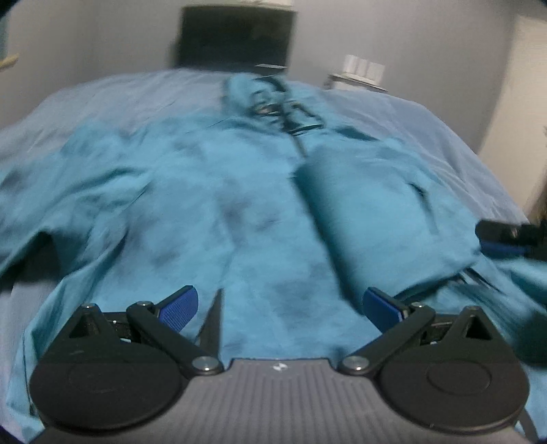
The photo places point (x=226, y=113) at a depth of 54.1 centimetres.
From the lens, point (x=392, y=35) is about 144.9 centimetres away.
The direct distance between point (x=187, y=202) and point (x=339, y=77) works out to 184.0 centimetres.
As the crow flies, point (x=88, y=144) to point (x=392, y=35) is 219.8 centimetres.
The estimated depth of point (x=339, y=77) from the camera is 165.5 centimetres.
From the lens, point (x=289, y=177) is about 41.2 centimetres away.
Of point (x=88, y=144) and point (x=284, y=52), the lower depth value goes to point (x=88, y=144).
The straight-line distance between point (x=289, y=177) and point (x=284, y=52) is 157.7 centimetres.
